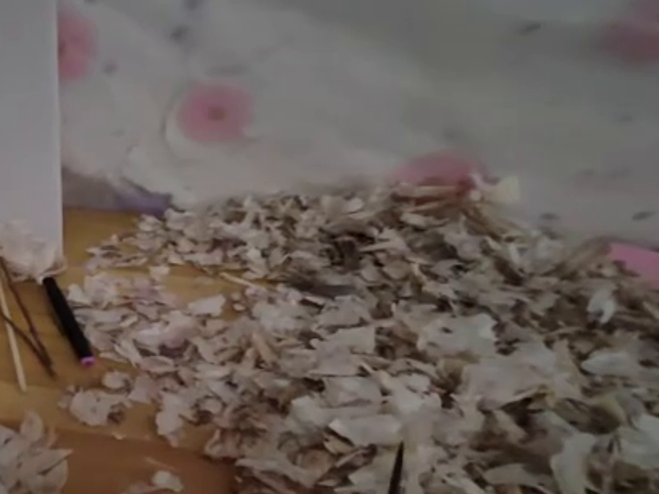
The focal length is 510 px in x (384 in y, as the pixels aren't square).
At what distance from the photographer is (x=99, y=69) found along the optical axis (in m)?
0.501

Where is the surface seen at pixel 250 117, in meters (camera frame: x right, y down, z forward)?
(-0.080, -0.174, 0.571)

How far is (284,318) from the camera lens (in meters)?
0.500

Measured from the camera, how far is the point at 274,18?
50.5 cm

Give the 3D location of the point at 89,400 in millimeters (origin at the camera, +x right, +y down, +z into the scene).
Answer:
(-177, 160, 363)

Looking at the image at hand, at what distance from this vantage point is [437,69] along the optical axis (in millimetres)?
564

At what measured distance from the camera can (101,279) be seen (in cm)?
49.4

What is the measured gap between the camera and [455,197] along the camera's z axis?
659 millimetres

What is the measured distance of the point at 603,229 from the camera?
2.380 feet

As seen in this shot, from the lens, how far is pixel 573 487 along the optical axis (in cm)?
38.2

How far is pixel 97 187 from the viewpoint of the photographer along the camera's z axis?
23.29 inches
